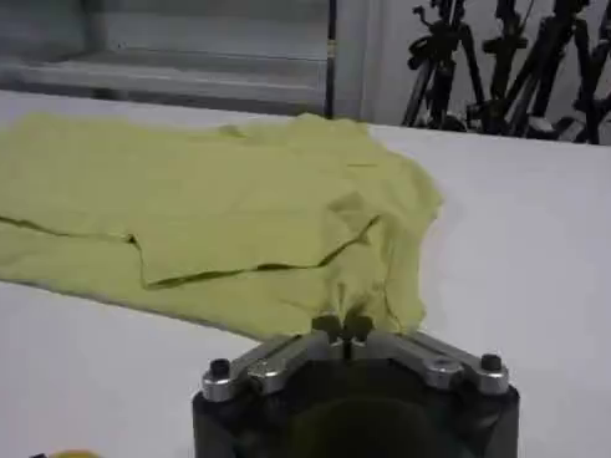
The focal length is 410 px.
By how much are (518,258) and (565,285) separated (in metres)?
0.04

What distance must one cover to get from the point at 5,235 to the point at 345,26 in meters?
1.10

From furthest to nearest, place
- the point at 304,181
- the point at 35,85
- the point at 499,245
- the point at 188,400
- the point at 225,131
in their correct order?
the point at 35,85
the point at 225,131
the point at 304,181
the point at 499,245
the point at 188,400

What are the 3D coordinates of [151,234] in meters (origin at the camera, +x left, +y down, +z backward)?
(0.116, 0.004, -0.318)

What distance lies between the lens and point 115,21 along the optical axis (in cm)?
144.8

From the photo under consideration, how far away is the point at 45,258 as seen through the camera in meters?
0.30

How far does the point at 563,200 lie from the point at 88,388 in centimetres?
40.1

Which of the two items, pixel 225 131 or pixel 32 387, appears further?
pixel 225 131

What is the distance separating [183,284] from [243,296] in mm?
43

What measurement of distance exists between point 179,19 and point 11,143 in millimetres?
1079

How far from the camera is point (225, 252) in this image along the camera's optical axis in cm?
29.8

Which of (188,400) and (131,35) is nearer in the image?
(188,400)

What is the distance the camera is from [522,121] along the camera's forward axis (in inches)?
40.37

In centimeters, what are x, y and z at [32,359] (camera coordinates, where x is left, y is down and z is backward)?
(14.1, 6.7, -22.0)

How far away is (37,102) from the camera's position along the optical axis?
26.10 inches

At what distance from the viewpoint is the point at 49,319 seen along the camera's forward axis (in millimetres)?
245

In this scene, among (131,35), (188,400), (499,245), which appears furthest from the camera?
(131,35)

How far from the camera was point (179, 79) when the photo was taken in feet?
3.65

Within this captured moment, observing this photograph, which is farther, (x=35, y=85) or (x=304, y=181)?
(x=35, y=85)

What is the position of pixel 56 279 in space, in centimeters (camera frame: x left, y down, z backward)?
(16.1, 3.3, -27.6)

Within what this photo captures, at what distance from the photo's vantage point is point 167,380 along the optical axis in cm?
20.6

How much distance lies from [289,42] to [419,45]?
0.42 metres

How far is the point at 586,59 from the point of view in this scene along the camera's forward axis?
991 millimetres
